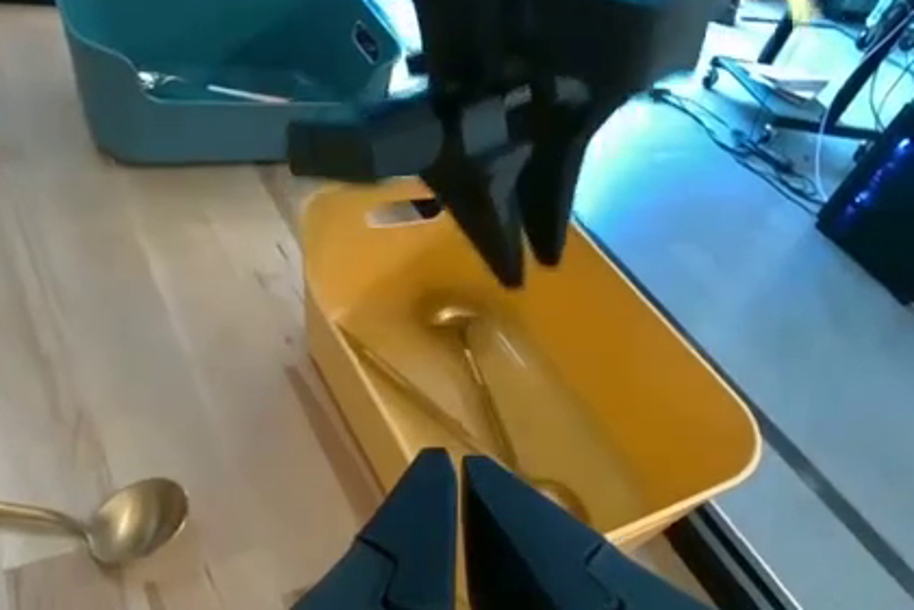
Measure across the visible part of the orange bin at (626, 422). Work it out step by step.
True size ~ 20.2 cm
Edges: (307, 312), (752, 418)
Size in the image = sqrt((752 - 307)**2 + (418 - 312)**2) = 457 px
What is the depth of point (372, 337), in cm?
38.3
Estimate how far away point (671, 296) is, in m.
2.056
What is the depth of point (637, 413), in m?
0.349
